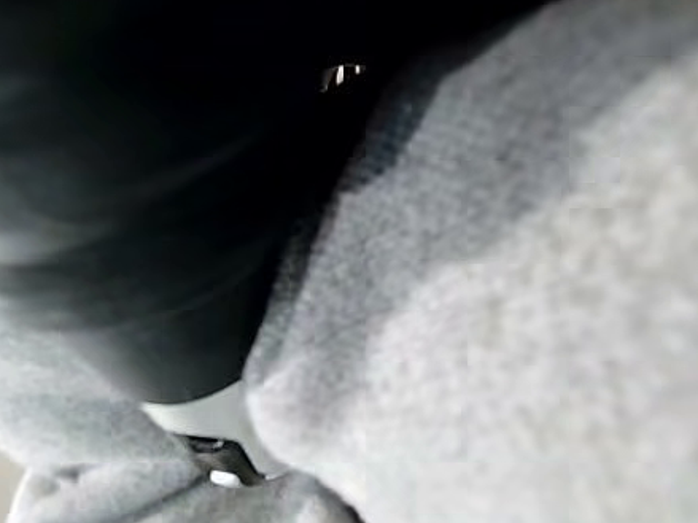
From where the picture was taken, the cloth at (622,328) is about 2 inches away.
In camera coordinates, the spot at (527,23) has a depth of 2 inches.
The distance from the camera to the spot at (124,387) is 3 inches.
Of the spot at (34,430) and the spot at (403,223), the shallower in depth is the spot at (403,223).
